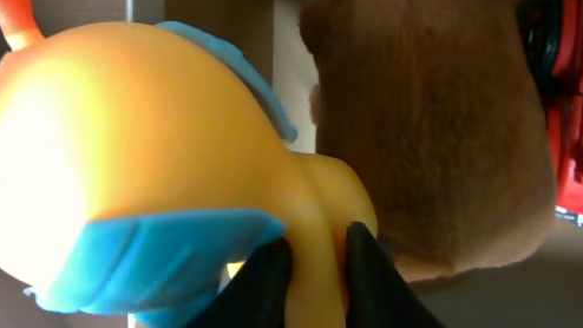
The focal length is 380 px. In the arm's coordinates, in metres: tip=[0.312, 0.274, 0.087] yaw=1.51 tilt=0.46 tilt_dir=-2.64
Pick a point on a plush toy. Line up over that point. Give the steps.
Plush toy: pixel (430, 116)
Where the gripper would land: (314, 254)
Error right in the image ~ 0.027 m
Error up in the image ~ 0.034 m
Image right, in the arm's axes = (cos(yaw), sin(yaw)) = (cos(1.51), sin(1.51)) = (0.061, 0.998)
Image up, in the arm's axes = (-sin(yaw), cos(yaw)) = (-0.998, 0.061)
Move = error right * image right + error up * image up = 0.027 * (0.061, 0.998) + 0.034 * (-0.998, 0.061) = (-0.032, 0.029) m
New position = tip + move = (0.312, 0.274) + (-0.032, 0.029) = (0.280, 0.303) m
Length of the move = sqrt((-0.032)**2 + 0.029**2) = 0.043 m
Lined up already (within 0.02 m)? 0.043 >= 0.02, so no
